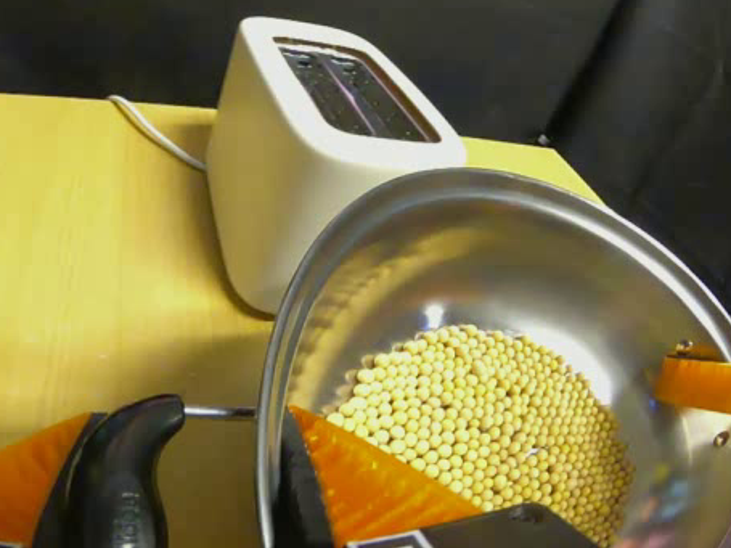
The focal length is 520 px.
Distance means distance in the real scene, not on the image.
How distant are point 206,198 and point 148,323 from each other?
0.540 ft

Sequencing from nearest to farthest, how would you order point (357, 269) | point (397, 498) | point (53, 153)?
point (397, 498) < point (357, 269) < point (53, 153)

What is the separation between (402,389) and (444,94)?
72.9cm

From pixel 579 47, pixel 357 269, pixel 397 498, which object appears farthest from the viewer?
pixel 579 47

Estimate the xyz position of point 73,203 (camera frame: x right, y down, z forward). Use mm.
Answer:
(-239, -62, 377)

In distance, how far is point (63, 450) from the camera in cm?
10.3

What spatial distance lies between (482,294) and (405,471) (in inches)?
6.40

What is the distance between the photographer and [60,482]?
90 millimetres

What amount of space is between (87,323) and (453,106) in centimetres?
74.5

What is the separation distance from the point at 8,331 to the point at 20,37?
0.462 m

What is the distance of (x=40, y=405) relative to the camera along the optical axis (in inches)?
10.25

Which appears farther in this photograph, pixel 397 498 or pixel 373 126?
pixel 373 126

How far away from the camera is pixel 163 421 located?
4.62 inches

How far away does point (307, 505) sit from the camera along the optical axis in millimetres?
98

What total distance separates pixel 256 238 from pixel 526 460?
0.225 m

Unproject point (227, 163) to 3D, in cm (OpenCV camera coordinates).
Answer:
(-10.3, -9.4, 37.3)

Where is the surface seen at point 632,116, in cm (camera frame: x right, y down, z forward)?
(58.4, -31.8, 93.1)

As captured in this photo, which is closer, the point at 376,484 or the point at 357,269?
the point at 376,484

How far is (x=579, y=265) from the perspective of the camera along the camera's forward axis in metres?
0.265

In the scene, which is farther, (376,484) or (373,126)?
(373,126)

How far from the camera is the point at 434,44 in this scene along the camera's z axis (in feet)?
2.404

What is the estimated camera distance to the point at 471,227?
0.773 ft

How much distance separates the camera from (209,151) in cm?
43.9
